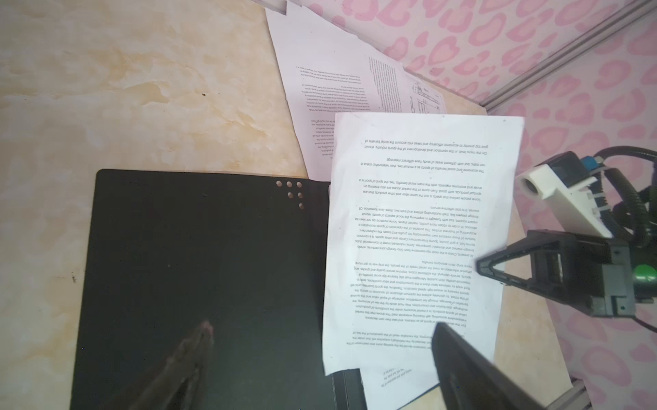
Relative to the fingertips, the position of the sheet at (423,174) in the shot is higher.
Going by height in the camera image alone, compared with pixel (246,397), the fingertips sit higher.
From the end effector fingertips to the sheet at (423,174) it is 22.7 centimetres.
